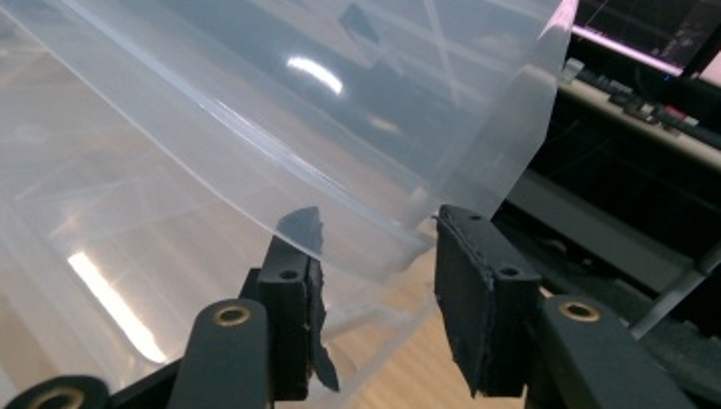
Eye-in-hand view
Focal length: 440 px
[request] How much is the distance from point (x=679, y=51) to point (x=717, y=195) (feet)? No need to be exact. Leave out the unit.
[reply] 2
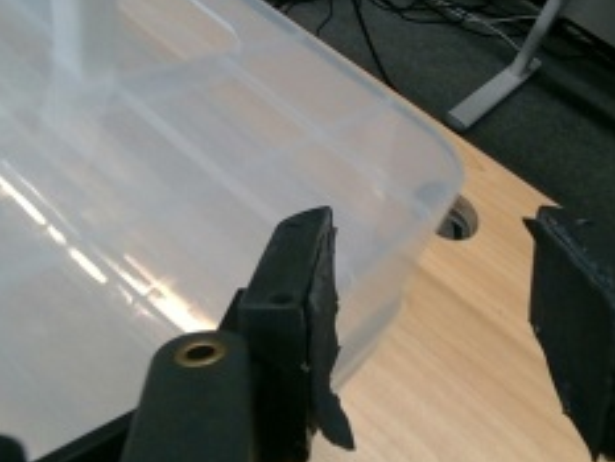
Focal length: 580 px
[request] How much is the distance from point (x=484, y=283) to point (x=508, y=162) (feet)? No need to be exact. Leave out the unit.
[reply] 4
